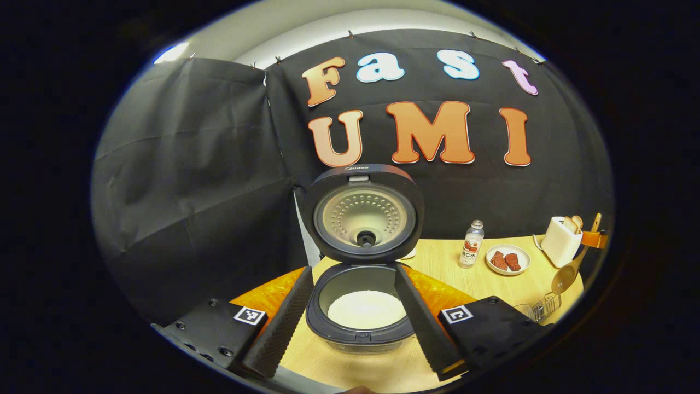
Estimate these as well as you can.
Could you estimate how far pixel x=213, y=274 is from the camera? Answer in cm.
52.0 cm
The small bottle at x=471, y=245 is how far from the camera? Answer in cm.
43.8 cm
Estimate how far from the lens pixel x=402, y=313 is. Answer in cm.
31.3 cm
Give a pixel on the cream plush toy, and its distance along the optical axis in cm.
I'd need a view that shows the cream plush toy, and this one doesn't.
